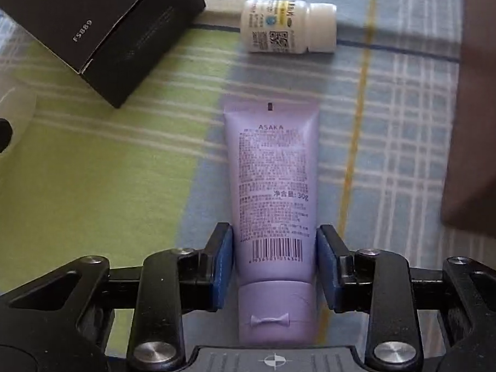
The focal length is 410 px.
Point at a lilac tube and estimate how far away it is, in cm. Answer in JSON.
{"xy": [270, 138], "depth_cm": 14.6}
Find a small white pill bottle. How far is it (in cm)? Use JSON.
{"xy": [274, 24], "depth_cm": 19.3}
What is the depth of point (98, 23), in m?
0.18
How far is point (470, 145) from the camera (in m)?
0.14
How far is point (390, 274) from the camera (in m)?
0.09
